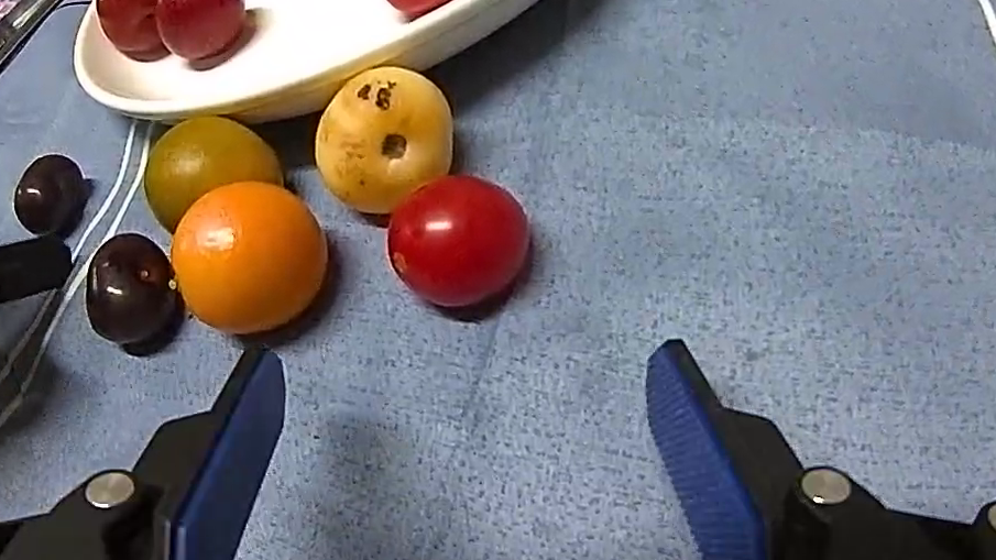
**Question:** Can you tell whether the red tomato at (457, 240) is broader than 7.1cm?
**Answer:** no

**Question:** Who's closer to the camera, the red tomato at (457, 240) or the pale yellow fruit at (382, 138)?
**Answer:** Pretty sure it's the red tomato.

**Question:** How much distance separates the camera from the green-yellow fruit at (209, 163)?
**Answer:** I'd estimate 17.6cm.

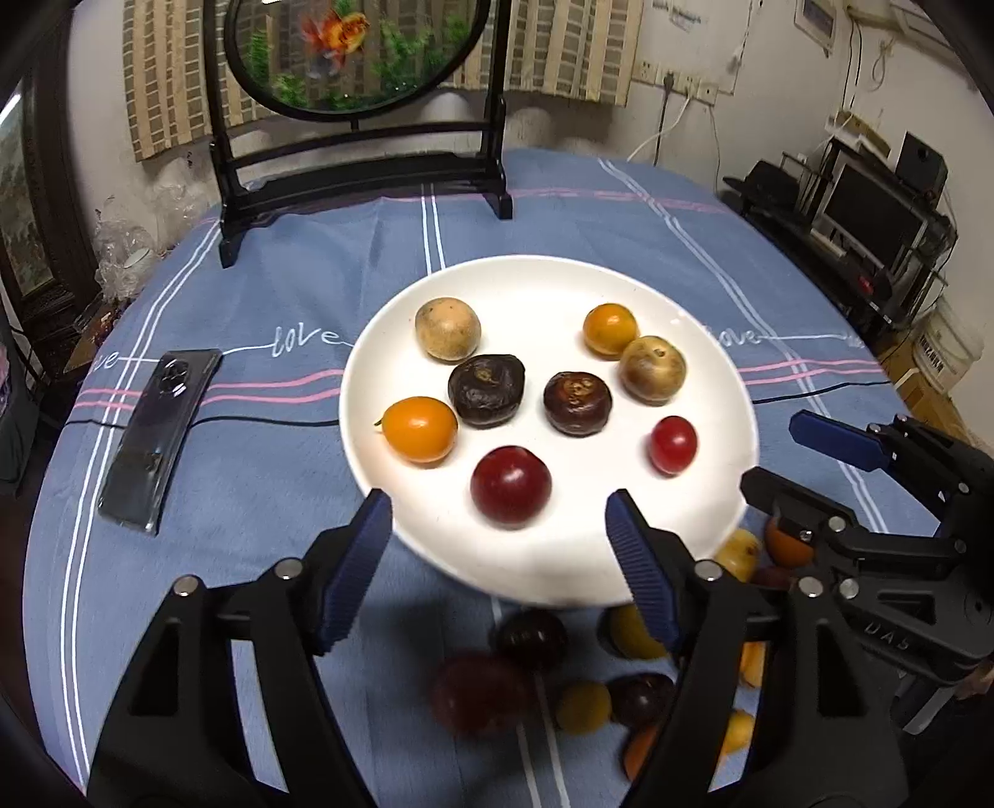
**Question:** Can you tell whether the dark red plum at (510, 487) is broader than 6cm?
**Answer:** no

**Question:** Who's closer to the camera, the small red tomato at (671, 443) or the dark red plum at (510, 487)?
**Answer:** Pretty sure it's the dark red plum.

**Question:** How much distance separates the camera from the white plate at (547, 283)?
**Answer:** I'd estimate 29.5cm.

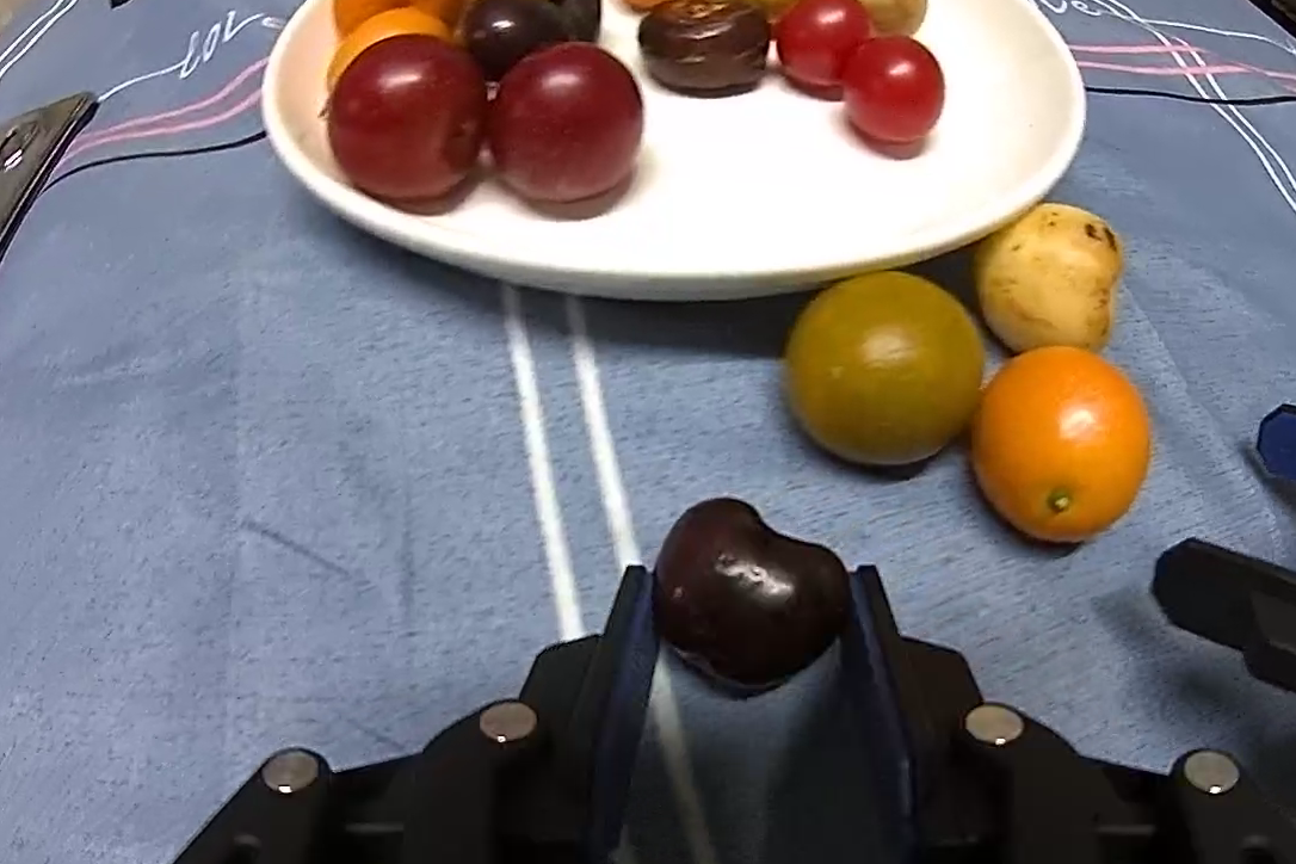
**Question:** Can you tell whether the dark cherry at (752, 604) is broader than 1.6cm?
**Answer:** yes

**Question:** How much distance separates the camera from the dark cherry at (752, 604)?
**Answer:** I'd estimate 10.7cm.

